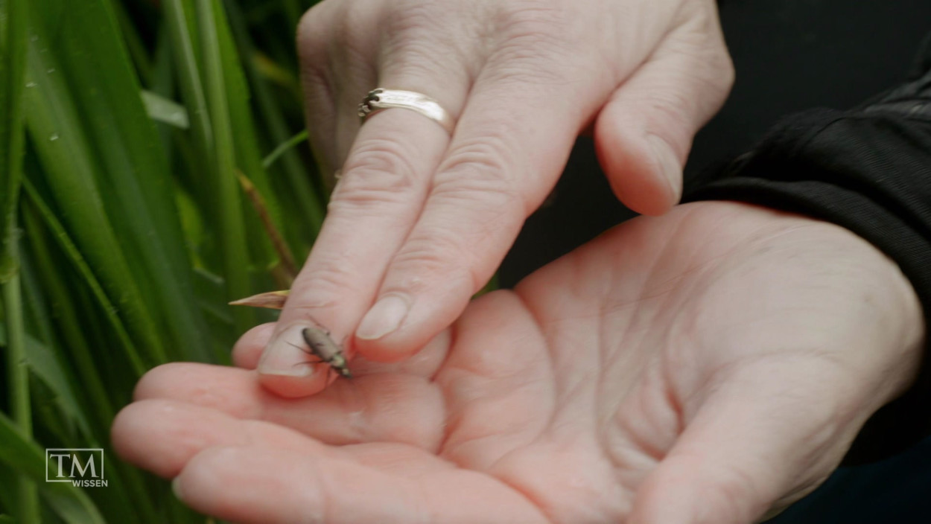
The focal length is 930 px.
1. Depth-wise, the silver ring located at x=405, y=103 or the beetle located at x=326, y=350: which comes first?
A: the beetle B: the silver ring
A
2. Along the viewing direction, how far away is the spot at x=836, y=347?
A: 16 centimetres B: 29 centimetres
A
3. please estimate depth for the spot at x=618, y=57
A: 59 centimetres B: 36 centimetres C: 14 centimetres D: 22 centimetres
D
4. what is distance of the spot at x=914, y=257 to the camera
A: 18 centimetres B: 3 centimetres C: 6 centimetres D: 10 centimetres
A
5. depth of the spot at x=40, y=172
A: 18 centimetres B: 25 centimetres
A
6. I need the actual distance from the beetle located at x=326, y=350 to the silver ring located at x=405, y=103, not the on-screen one.
A: 1 centimetre B: 3 centimetres C: 7 centimetres
C
